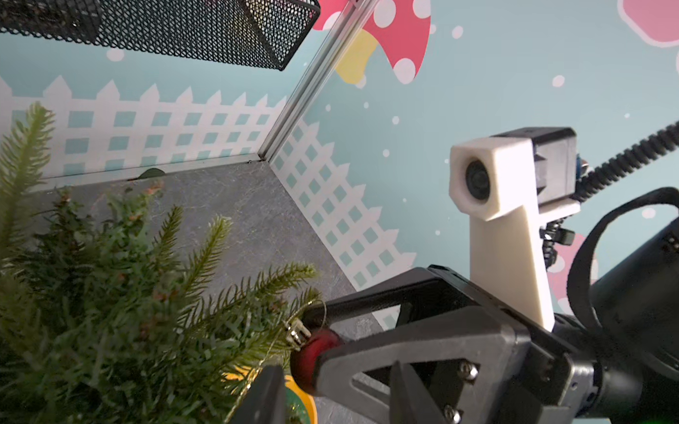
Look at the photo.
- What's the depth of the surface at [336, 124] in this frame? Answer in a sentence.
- It's roughly 76.2 cm from the lens.
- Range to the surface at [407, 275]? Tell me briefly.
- Approximately 18.8 cm.
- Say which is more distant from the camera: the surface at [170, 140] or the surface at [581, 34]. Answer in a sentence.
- I think the surface at [170, 140].
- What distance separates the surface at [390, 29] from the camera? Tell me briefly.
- Close to 65.3 cm.
